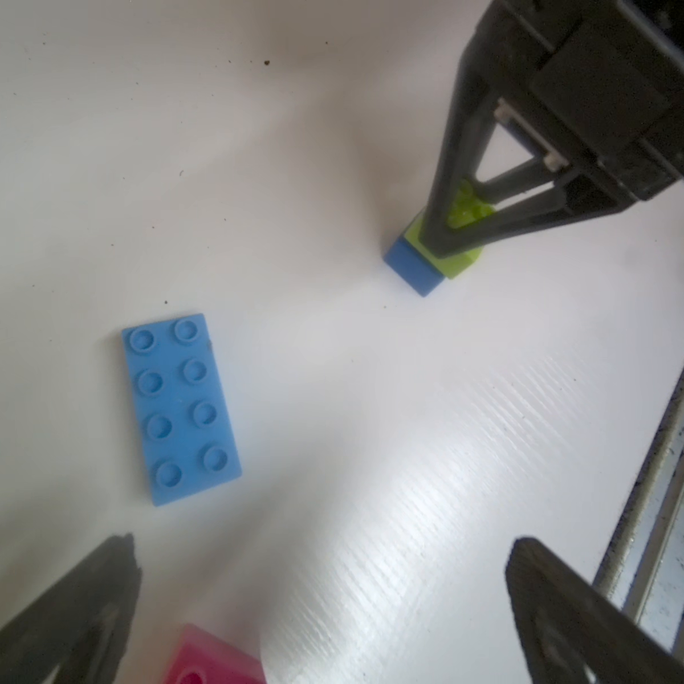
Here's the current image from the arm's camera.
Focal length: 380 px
tcp to the blue brick at x=190, y=452 along the approach axis, how far
A rough figure will do. Tell me briefly. 2 inches forward.
How big is the sideways gap from the hand to the blue brick at x=190, y=452, and which way? A rough figure will do. Tell me briefly. Something like 2 inches left.
